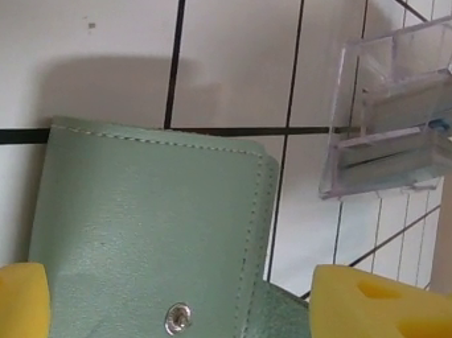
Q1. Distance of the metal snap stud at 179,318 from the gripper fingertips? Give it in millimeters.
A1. Something like 62 mm.

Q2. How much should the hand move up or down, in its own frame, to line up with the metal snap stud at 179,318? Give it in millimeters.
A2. It's 50 mm down.

